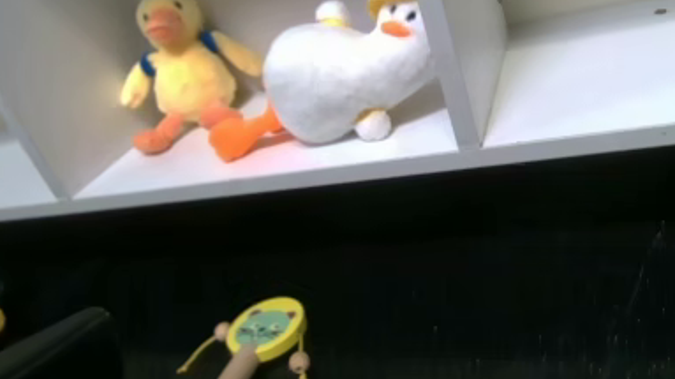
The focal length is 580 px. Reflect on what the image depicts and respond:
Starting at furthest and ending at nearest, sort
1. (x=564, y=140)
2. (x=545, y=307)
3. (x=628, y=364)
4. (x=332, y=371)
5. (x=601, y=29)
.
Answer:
(x=601, y=29) > (x=332, y=371) > (x=545, y=307) > (x=564, y=140) > (x=628, y=364)

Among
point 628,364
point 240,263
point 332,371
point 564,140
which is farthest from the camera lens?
point 240,263

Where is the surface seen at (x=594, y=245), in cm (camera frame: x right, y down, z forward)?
(15.5, 3.4, 33.7)

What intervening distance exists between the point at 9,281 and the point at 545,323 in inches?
19.93

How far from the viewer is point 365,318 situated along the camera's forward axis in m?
0.360

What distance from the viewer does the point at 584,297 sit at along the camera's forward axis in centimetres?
30.9

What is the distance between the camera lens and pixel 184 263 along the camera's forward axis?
1.622 ft

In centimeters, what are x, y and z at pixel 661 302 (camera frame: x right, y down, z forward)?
(16.8, 5.9, 28.7)

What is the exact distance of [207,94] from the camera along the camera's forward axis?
482 mm

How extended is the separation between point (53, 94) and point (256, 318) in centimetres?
23.6

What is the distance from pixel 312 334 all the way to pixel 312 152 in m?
0.113

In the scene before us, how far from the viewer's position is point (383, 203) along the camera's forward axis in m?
0.460

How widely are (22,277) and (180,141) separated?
23.3 cm

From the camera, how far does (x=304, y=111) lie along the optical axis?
0.364 metres

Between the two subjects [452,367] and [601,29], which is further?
[601,29]

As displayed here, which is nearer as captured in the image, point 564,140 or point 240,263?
point 564,140

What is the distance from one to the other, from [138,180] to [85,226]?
234 mm

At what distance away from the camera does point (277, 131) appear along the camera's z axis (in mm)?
402

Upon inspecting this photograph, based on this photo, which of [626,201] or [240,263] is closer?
[626,201]

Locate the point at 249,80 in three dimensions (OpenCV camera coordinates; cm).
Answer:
(-7.6, -9.6, 51.0)

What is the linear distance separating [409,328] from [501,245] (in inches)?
3.24

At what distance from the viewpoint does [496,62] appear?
380 millimetres

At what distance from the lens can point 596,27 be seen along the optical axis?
0.398m
